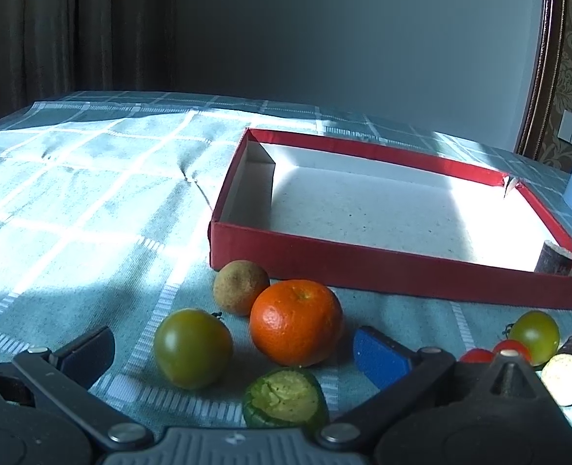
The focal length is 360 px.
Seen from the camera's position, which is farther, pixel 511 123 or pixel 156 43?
pixel 156 43

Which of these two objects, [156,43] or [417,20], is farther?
[156,43]

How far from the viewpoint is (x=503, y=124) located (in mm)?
988

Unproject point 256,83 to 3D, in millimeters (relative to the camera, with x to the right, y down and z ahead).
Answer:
(-90, -515, 1188)

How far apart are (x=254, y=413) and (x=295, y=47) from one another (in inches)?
46.89

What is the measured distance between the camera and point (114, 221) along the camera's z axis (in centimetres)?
24.2

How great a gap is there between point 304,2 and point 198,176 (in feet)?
3.257

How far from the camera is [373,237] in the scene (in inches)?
10.72

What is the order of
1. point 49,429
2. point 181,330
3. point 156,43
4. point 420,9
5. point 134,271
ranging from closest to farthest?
1. point 49,429
2. point 181,330
3. point 134,271
4. point 420,9
5. point 156,43

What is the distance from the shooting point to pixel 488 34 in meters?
0.879

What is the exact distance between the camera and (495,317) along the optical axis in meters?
0.215

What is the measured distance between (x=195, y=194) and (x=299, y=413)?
0.218 m

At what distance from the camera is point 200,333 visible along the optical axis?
13.9 cm

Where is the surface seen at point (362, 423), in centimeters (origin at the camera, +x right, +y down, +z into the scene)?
(1.7, 3.8, 6.5)

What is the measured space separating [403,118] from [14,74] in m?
1.134

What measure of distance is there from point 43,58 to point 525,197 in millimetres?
981

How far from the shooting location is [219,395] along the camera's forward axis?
5.64 inches

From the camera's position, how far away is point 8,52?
60.3 centimetres

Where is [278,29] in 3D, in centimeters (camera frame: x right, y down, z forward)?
(-0.4, -67.2, 107.7)

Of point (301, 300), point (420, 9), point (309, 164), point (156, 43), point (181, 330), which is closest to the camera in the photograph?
point (181, 330)

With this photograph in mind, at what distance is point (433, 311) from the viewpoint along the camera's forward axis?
21.4 centimetres

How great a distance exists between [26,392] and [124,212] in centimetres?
20.0

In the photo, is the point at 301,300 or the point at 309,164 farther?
the point at 309,164
